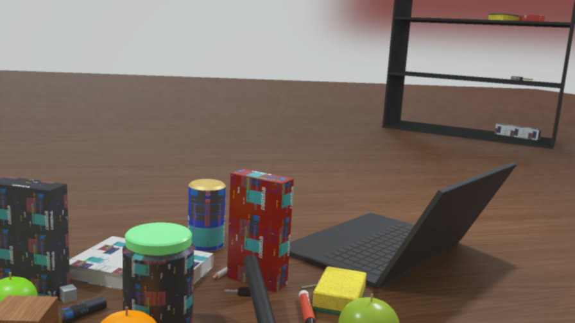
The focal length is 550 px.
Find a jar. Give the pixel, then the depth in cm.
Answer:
(159, 272), 65.6 cm

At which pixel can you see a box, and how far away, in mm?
(260, 225), 840 mm

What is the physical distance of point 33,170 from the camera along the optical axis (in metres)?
1.477

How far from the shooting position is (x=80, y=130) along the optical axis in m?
2.103

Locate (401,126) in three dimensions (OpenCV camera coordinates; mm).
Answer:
(542, -167, 2620)

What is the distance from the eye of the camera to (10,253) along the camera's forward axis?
0.780 m

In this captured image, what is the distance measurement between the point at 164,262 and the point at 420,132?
6.670 feet

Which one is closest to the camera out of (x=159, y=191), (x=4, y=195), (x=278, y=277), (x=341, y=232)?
(x=4, y=195)

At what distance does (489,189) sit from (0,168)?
4.075 feet

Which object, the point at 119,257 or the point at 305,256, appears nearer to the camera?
the point at 119,257

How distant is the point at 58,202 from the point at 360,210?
72.0 centimetres

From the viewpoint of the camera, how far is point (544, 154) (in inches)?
84.77

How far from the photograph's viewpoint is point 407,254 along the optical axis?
866 millimetres

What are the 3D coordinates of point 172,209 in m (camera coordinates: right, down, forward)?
(-0.256, 0.106, 1.221)

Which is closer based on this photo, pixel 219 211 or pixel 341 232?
pixel 219 211

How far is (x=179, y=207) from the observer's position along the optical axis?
1.233 meters

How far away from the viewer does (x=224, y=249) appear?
1007mm

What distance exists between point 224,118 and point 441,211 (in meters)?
1.888

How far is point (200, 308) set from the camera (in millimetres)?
784

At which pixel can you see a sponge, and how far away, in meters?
[337, 289], 0.798 meters
